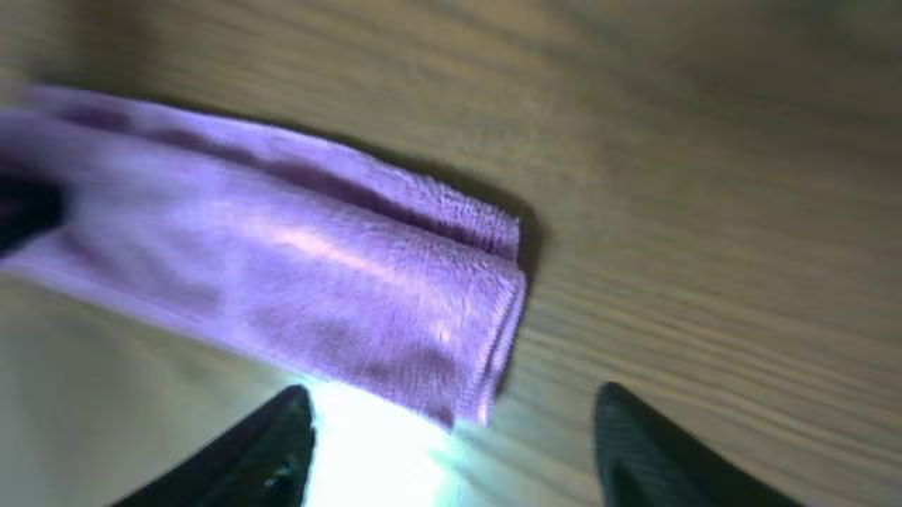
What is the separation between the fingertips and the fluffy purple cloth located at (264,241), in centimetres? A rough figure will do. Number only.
16
